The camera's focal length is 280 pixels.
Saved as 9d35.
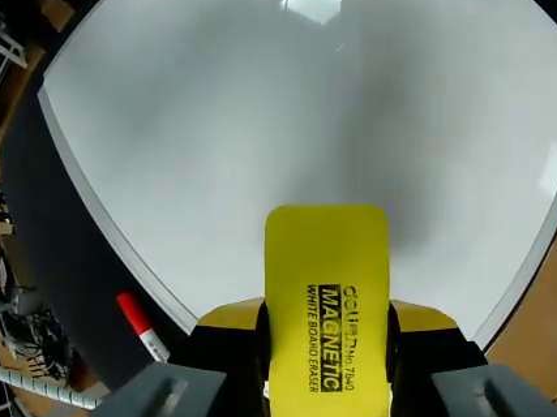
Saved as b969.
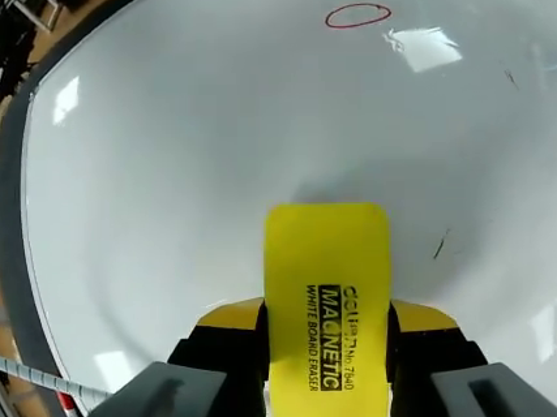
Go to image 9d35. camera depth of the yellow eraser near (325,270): 3.9 inches
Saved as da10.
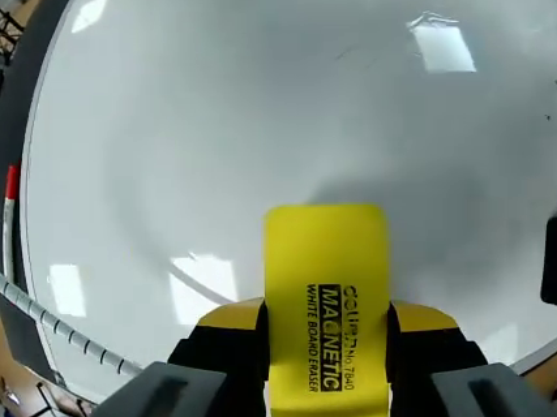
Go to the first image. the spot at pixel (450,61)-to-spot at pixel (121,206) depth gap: 1.8 inches
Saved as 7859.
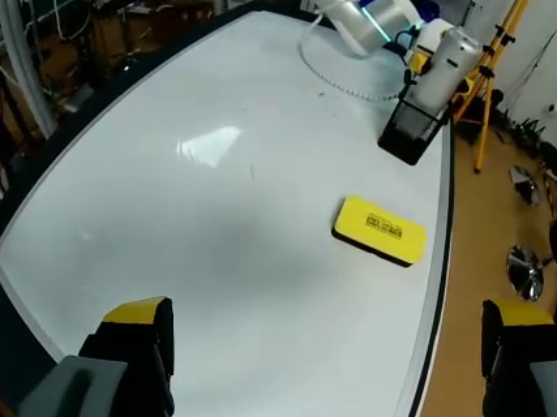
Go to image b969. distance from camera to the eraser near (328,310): 3.6 inches
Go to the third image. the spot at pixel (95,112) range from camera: 7.4 inches
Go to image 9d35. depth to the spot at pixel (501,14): 5.9 inches
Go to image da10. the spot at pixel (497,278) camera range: 5.6 inches
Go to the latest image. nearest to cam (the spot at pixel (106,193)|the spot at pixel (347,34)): the spot at pixel (106,193)
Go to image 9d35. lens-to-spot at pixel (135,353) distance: 7.9 inches
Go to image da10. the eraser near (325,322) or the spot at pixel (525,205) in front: the eraser near (325,322)
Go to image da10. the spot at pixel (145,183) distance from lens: 7.0 inches
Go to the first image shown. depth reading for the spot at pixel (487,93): 6.1 inches
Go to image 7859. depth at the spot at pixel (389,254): 11.5 inches
